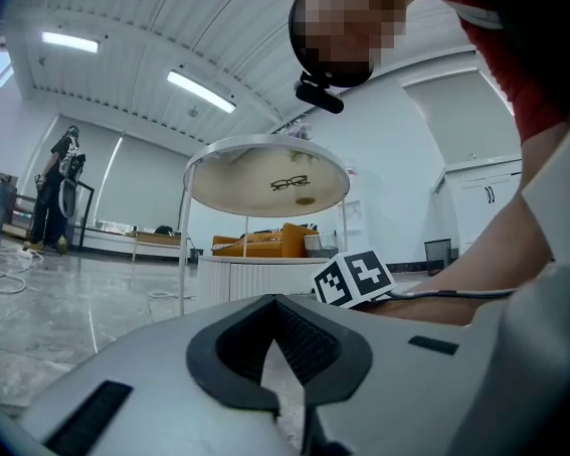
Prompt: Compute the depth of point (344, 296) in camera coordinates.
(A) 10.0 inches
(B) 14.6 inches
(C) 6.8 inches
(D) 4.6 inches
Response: (C)

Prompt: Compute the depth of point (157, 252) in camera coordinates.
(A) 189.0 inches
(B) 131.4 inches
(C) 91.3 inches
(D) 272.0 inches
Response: (C)

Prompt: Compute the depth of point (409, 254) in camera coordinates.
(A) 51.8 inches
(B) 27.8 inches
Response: (A)

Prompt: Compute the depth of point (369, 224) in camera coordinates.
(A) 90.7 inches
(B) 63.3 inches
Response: (B)

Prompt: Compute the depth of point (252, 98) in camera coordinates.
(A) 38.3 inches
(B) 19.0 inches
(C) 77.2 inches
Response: (C)

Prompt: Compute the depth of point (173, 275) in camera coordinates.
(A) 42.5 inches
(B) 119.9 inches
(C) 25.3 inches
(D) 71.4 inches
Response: (A)

